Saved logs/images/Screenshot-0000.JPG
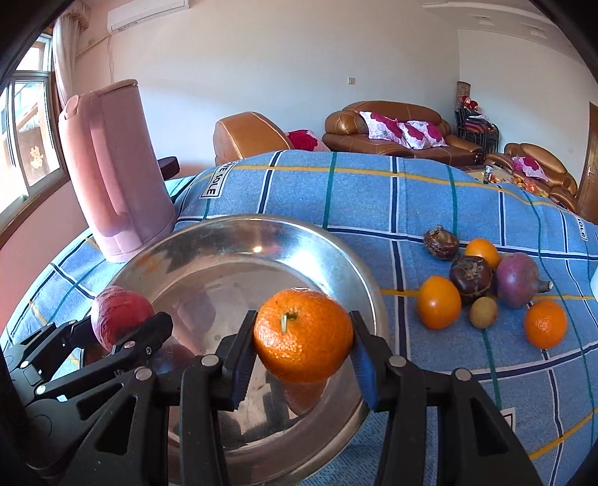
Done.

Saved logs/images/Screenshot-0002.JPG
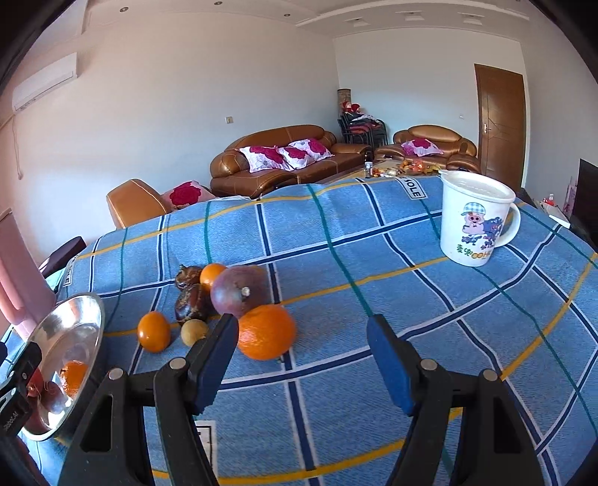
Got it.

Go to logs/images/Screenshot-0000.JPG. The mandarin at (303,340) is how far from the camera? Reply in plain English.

85mm.

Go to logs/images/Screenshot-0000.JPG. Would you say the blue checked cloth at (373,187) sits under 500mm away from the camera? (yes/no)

yes

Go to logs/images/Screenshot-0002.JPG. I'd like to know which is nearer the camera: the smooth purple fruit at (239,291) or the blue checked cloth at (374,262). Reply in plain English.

Looks like the smooth purple fruit.

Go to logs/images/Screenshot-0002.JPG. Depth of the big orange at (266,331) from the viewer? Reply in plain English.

Roughly 156mm.

